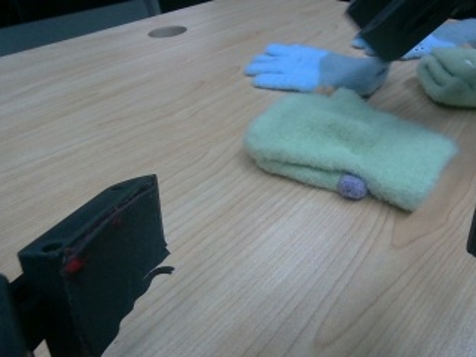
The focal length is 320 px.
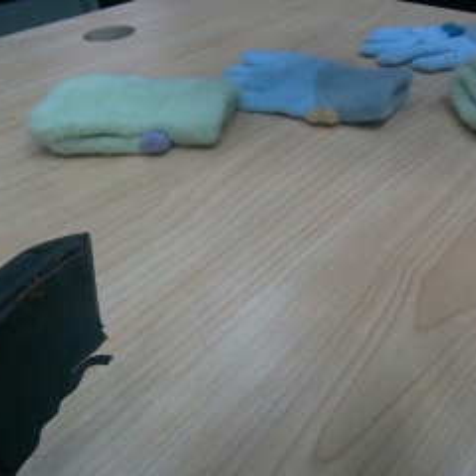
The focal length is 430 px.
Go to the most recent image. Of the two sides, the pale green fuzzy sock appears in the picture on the left.
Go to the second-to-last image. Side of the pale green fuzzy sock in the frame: right.
